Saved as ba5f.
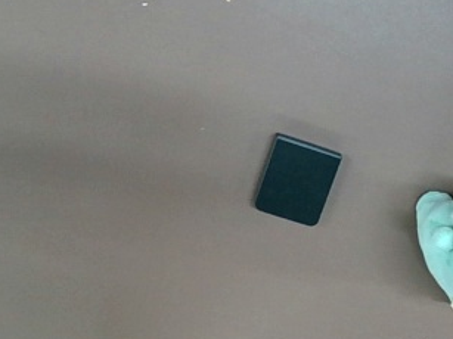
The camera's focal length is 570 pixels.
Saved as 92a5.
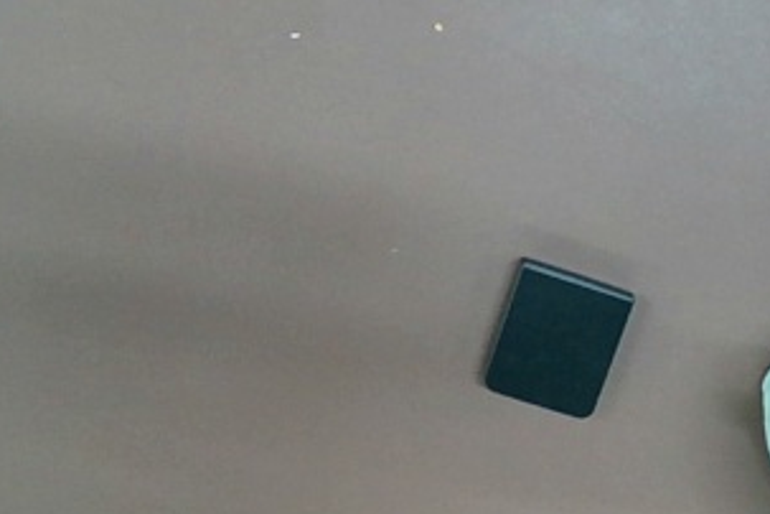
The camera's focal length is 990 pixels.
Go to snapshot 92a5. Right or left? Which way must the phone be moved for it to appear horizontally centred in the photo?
left
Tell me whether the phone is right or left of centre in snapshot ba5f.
right
